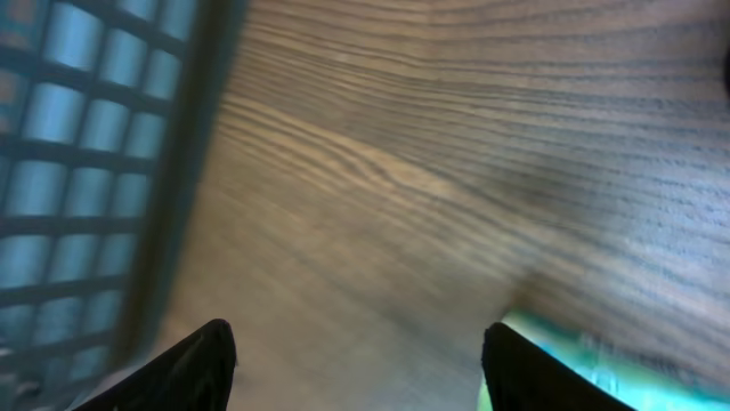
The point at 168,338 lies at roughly 27.3 cm from the camera.
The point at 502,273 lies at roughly 16.7 cm from the camera.
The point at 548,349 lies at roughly 15.0 cm from the camera.
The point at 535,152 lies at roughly 16.6 cm from the camera.
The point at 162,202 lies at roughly 23.8 cm from the camera.
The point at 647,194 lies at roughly 14.4 cm from the camera.
